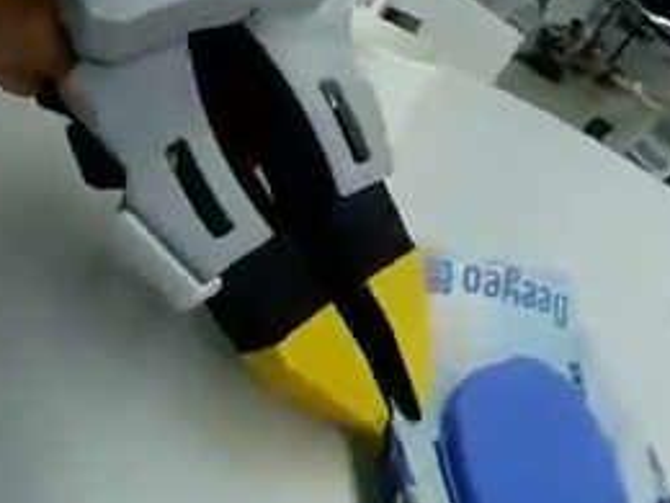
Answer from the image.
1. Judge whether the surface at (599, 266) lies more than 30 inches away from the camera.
no
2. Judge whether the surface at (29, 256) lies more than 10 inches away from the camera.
no
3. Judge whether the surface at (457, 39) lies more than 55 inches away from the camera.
yes
